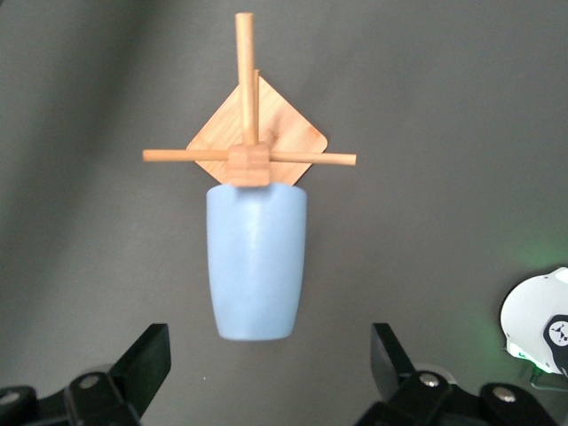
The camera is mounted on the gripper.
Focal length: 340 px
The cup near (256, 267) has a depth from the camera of 22.7 cm.
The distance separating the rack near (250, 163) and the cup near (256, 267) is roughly 6.9 cm.
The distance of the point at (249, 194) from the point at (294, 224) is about 3.7 cm.
